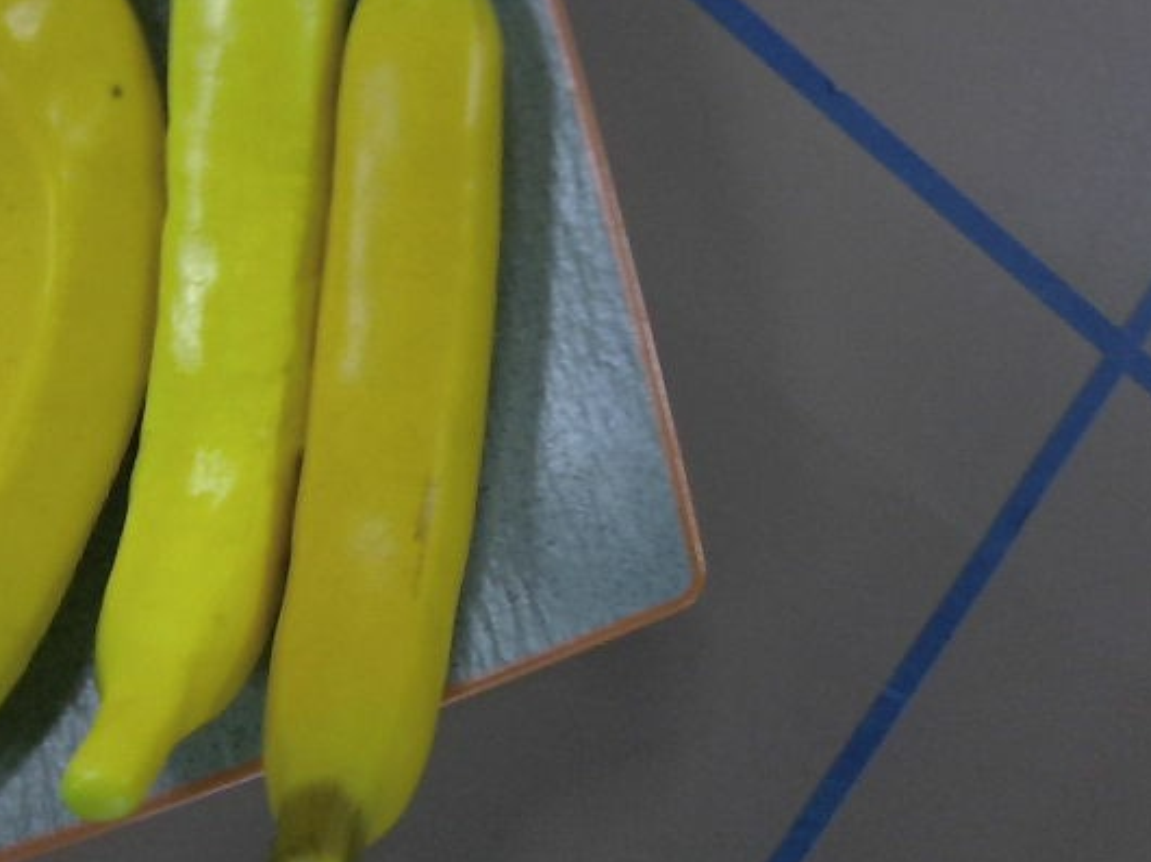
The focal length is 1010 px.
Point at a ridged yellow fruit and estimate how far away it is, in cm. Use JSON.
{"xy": [402, 350], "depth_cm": 20.8}
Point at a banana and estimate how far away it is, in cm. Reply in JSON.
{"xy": [31, 383], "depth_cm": 19.5}
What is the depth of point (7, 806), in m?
0.218
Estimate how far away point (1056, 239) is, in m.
0.319
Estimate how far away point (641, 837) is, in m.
0.300
